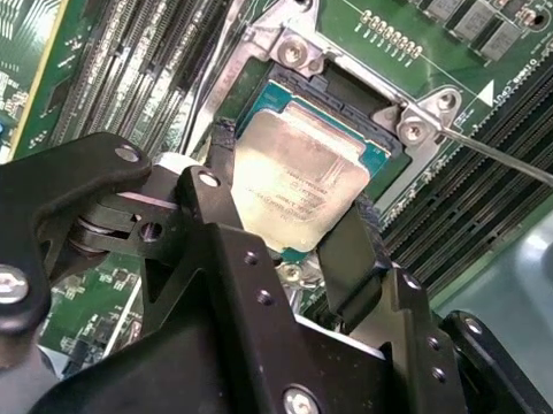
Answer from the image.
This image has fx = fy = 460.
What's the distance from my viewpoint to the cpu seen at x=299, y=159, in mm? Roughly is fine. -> ~142 millimetres
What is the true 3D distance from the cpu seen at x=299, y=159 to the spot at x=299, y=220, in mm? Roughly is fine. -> ~22 millimetres
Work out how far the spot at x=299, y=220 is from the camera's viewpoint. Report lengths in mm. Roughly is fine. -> ~153 millimetres
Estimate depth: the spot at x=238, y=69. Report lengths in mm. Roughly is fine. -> ~142 millimetres
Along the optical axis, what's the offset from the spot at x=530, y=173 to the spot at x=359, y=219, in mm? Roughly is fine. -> ~29 millimetres
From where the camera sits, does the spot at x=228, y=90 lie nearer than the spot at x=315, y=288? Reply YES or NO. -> YES
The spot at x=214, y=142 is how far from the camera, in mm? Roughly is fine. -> ~133 millimetres
